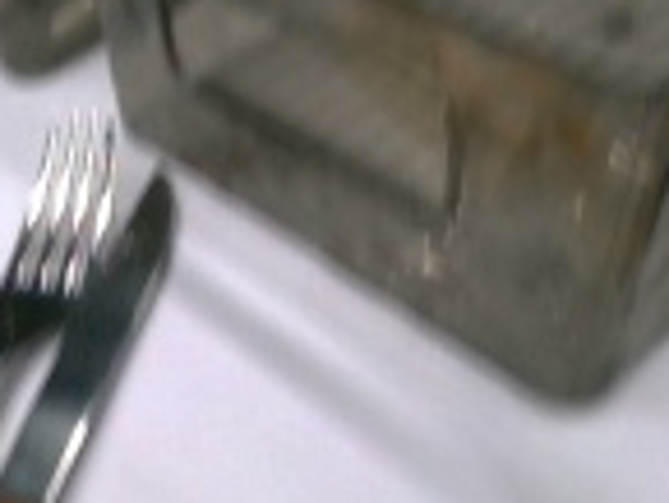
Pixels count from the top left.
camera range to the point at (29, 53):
0.29 m
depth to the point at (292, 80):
0.21 m
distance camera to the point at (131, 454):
0.20 m
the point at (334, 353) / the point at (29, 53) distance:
0.14 m
